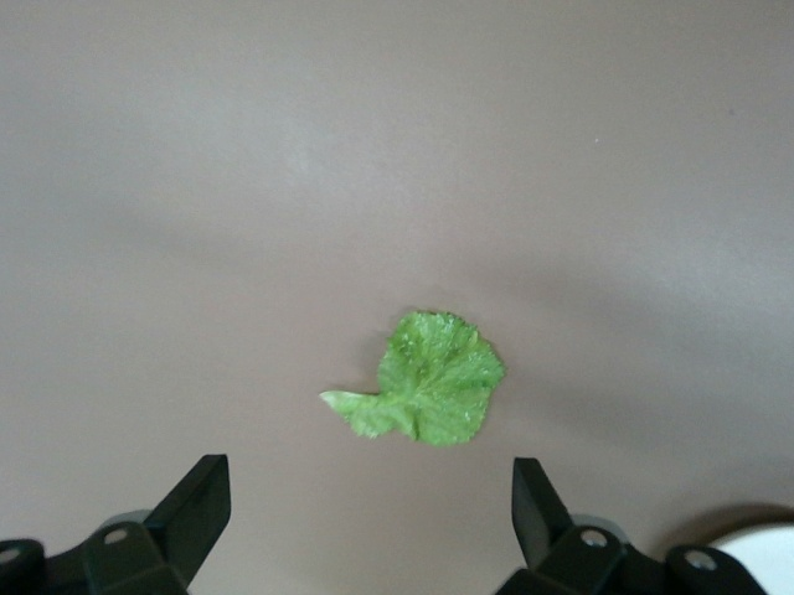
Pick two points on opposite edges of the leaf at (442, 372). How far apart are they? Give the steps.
Actual size ≈ 14.2 cm
Edge pixels: (374, 436), (480, 337)
Size in the image = √((480 - 374)² + (436 - 337)²) = 145 px
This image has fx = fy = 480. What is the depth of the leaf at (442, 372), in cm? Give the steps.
Distance = focal length · actual size / size in the image = 480 · 14.2 / 145 = 47.0 cm
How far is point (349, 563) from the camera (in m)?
0.50
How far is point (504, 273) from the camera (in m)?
0.43
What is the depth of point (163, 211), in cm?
45.5
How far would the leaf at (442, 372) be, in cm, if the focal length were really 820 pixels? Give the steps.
Distance = focal length · actual size / size in the image = 820 · 14.2 / 145 = 80.3 cm
